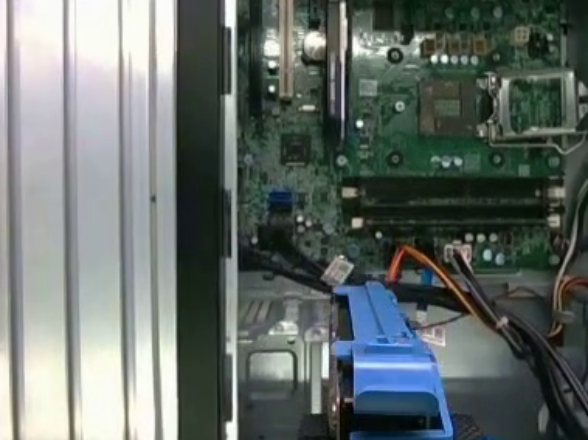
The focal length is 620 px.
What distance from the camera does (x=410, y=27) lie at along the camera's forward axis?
1.426ft

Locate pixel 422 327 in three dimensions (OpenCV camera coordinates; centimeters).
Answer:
(8.3, 6.9, 39.3)

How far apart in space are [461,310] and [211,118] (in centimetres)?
20.9

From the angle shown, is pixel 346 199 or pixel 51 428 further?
pixel 51 428

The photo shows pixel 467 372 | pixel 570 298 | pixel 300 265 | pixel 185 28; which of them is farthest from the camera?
pixel 467 372

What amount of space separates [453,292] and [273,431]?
0.17 metres

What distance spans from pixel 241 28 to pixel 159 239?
164 millimetres

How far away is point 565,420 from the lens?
339 mm

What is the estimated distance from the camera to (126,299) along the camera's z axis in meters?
0.46

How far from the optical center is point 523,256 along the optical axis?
1.444ft

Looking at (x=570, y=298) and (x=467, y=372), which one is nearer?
(x=570, y=298)

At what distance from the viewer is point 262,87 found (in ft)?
1.43

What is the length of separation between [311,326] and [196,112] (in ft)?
0.38

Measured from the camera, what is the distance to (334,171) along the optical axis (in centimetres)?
44.0

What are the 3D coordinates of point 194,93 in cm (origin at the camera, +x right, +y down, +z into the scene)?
(-4.5, -5.8, 28.3)

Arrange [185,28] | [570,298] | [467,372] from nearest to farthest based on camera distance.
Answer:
[185,28]
[570,298]
[467,372]

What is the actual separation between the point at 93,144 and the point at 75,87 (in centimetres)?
4.4

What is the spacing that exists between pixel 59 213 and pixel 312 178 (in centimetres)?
18.6

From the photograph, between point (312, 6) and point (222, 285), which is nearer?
point (222, 285)

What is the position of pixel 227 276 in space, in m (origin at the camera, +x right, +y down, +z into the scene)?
(-0.031, 0.026, 0.291)

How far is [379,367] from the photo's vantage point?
13.0cm

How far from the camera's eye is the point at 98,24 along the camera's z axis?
18.10 inches

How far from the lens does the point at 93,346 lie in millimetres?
461
